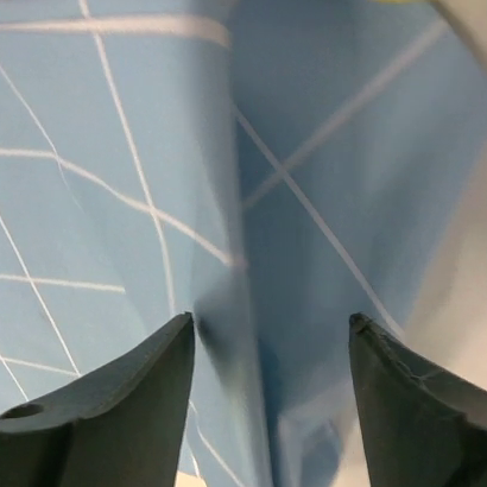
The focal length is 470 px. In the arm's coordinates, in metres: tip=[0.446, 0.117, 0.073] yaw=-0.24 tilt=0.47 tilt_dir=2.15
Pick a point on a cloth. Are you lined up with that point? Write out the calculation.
Cloth: pixel (289, 254)
Going straight down, the gripper lands at: (271, 320)
Offset right in the image: about -0.008 m (measured parallel to the ground, though from here the point appears right of the landing spot)
Offset up in the image: about 0.001 m
Image right, in the arm's axes = (cos(yaw), sin(yaw)) = (cos(-0.24), sin(-0.24)) = (0.971, -0.238)
Image up, in the arm's axes = (-sin(yaw), cos(yaw)) = (0.238, 0.971)
Move = offset right * image right + offset up * image up = -0.008 * (0.971, -0.238) + 0.001 * (0.238, 0.971) = (-0.008, 0.003) m
New position = tip + move = (0.446, 0.117) + (-0.008, 0.003) = (0.438, 0.120) m
Distance to move = sqrt((-0.008)^2 + 0.003^2) = 0.009 m
Lined up (within 0.02 m)? 0.009 < 0.02, so yes
